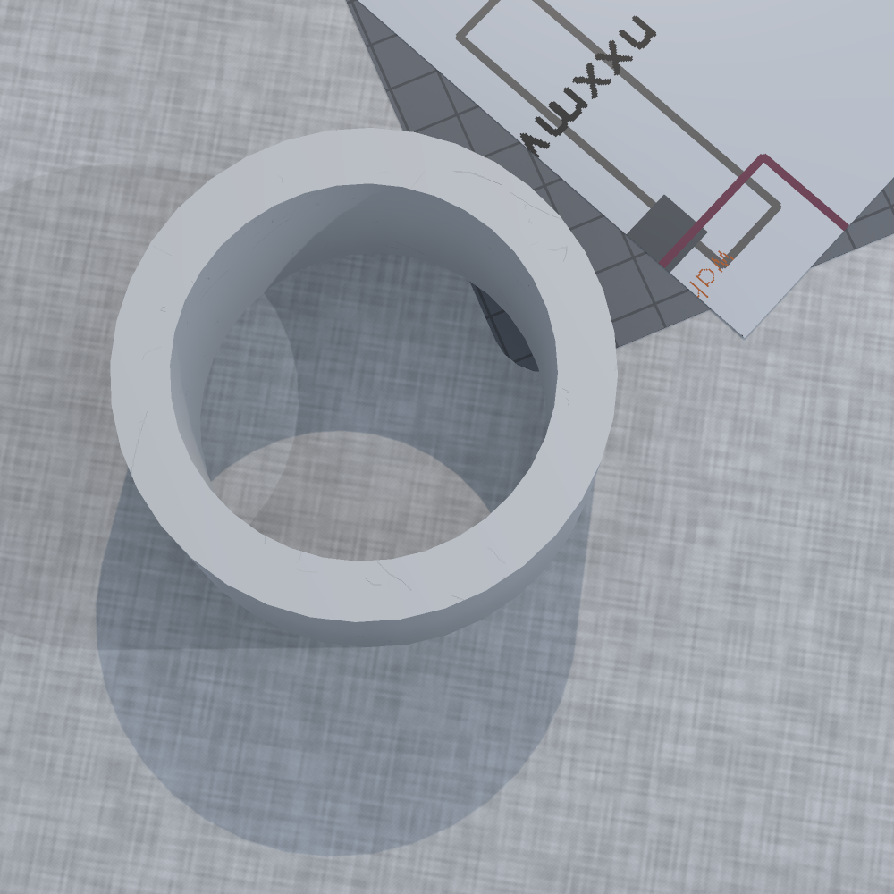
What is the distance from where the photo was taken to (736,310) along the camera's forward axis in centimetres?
45.1

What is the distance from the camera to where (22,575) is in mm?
441

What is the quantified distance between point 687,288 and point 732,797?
0.111 m

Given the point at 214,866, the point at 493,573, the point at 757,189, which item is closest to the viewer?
the point at 493,573

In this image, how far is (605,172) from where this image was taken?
18.01 inches

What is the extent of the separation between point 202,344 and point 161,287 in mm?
32

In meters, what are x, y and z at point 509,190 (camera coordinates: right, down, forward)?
(0.012, -0.051, 0.407)

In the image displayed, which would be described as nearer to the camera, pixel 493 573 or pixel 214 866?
pixel 493 573

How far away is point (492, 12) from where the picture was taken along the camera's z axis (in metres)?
0.465

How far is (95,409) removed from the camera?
448 millimetres

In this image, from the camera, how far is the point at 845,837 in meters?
0.429

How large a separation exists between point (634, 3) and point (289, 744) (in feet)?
0.603

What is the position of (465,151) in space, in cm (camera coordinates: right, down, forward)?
(0.4, -5.9, 40.8)

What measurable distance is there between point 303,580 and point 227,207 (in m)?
0.076

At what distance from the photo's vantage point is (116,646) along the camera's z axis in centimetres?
43.8

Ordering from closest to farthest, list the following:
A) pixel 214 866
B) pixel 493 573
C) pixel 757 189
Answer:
pixel 493 573 → pixel 214 866 → pixel 757 189

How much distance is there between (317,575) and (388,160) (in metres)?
0.085

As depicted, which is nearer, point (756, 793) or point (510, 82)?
point (756, 793)

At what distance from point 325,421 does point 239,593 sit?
0.061 metres

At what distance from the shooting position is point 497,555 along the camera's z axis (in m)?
0.392

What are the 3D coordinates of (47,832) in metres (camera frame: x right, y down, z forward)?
(-0.084, 0.081, 0.430)

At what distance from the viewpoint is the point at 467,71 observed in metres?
0.462
